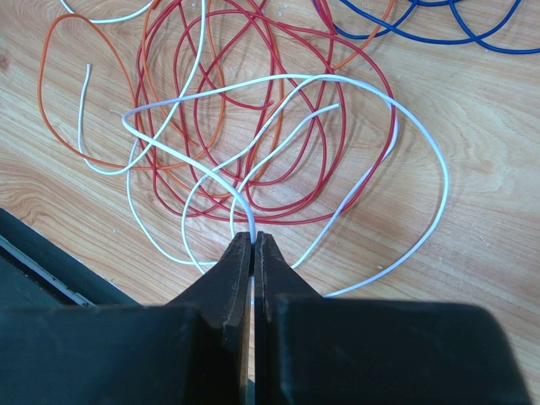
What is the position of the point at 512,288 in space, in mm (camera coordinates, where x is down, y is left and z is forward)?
(42, -116, 179)

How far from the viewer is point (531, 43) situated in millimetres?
171

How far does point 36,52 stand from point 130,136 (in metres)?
0.12

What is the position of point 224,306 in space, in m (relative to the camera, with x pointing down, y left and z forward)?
(0.022, 0.010, 0.075)

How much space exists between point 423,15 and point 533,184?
0.321ft

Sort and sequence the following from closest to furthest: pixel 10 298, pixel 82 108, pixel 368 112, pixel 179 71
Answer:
pixel 368 112 < pixel 179 71 < pixel 82 108 < pixel 10 298

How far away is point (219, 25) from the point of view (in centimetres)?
22.2

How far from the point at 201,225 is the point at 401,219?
0.12 metres

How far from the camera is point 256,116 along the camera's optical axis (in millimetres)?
218

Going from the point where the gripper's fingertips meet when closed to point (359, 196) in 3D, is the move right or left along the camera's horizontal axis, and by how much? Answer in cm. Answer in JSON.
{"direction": "right", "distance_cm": 5.6}

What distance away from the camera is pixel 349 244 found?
204mm

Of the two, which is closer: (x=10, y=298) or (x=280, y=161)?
(x=280, y=161)

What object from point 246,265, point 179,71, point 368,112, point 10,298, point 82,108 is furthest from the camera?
point 10,298

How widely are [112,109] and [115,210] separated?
0.07 m

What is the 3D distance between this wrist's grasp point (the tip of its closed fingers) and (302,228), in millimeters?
68

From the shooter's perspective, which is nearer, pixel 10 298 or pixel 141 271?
pixel 141 271

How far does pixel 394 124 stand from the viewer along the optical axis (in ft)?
0.62

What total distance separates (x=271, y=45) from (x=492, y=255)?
0.16m

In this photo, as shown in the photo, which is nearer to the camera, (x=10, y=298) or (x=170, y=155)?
(x=170, y=155)

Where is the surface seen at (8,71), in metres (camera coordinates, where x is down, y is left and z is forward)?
(-0.109, 0.218, 0.288)

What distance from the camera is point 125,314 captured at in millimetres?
33

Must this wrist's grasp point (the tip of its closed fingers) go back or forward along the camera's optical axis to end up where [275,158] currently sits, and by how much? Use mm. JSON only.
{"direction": "forward", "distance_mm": 66}

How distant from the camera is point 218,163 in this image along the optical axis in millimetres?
228

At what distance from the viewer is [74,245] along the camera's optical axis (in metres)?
0.27

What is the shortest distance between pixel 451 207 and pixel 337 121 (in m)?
0.07

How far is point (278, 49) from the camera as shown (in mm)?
211

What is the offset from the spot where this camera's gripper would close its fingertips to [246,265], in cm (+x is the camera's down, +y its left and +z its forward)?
(0.2, -0.1, -4.4)
